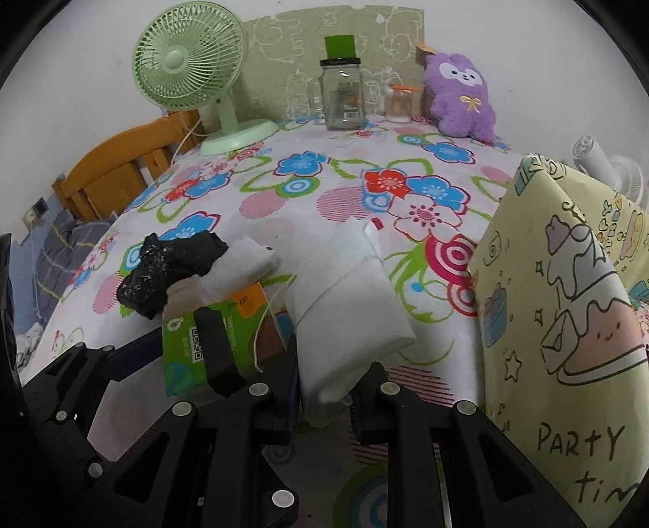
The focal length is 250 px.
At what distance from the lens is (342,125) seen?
0.385 metres

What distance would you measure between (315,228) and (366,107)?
443mm

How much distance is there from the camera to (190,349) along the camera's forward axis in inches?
4.75

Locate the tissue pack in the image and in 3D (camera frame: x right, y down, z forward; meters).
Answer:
(227, 337), at (-0.051, 0.032, 0.125)

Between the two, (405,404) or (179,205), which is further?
(179,205)

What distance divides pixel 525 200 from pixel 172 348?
0.191 metres

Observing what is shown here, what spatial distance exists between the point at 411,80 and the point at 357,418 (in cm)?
60.8

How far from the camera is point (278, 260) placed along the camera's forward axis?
0.191 metres

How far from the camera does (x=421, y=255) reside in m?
0.177

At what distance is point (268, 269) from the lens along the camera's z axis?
172 millimetres

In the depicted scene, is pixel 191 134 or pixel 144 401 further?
pixel 191 134

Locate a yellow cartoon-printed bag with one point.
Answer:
(568, 325)

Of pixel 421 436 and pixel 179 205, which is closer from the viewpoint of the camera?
pixel 421 436

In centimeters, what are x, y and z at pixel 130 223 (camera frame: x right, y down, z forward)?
(-28.6, -8.1, 28.6)

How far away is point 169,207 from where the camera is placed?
28.9cm

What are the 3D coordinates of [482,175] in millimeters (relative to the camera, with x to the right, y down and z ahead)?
(207, -133, 255)

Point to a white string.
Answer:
[254, 342]

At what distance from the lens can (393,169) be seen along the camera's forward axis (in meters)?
0.271

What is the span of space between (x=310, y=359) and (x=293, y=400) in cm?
1.6

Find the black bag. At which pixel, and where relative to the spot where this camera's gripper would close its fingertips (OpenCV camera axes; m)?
(162, 272), offset (-0.119, -0.041, 0.029)

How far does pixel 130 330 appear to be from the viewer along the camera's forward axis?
6.38 inches
